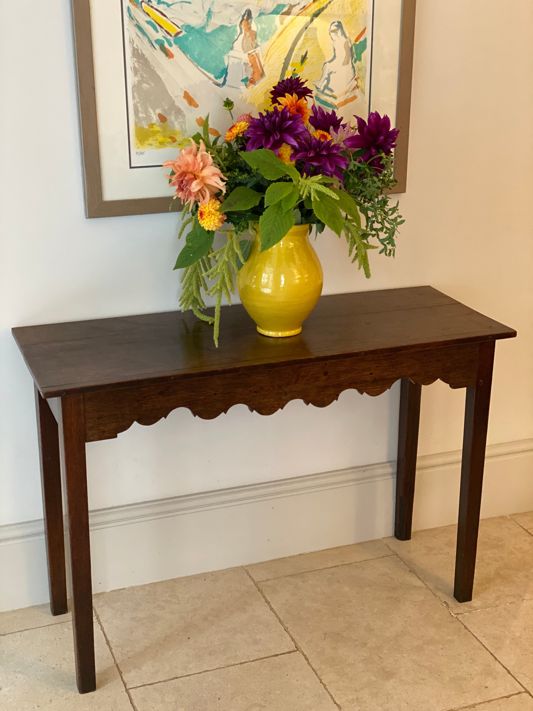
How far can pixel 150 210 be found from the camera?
6.29ft

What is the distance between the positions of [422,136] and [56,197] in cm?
103

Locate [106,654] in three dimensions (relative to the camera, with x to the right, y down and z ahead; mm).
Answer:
(-414, 775, 1939)

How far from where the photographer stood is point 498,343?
2.43m

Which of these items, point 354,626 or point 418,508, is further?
point 418,508

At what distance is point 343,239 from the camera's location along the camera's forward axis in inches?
85.4

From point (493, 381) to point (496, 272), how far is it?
14.7 inches

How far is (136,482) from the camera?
2.15 meters

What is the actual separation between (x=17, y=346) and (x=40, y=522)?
516mm

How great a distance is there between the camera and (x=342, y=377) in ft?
5.91

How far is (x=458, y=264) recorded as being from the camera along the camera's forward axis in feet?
7.62

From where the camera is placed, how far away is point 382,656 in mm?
1938

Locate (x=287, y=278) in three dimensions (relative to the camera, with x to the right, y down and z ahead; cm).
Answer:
(5, -18, 176)

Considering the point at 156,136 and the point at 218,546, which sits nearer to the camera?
the point at 156,136

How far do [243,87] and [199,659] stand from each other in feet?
4.82

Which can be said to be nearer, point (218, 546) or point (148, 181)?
point (148, 181)

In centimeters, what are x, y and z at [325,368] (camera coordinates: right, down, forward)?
(14, 3, 177)

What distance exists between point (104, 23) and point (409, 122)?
0.87m

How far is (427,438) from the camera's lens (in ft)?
8.11

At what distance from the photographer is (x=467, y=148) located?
2209 mm

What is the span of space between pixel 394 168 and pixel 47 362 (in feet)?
3.64
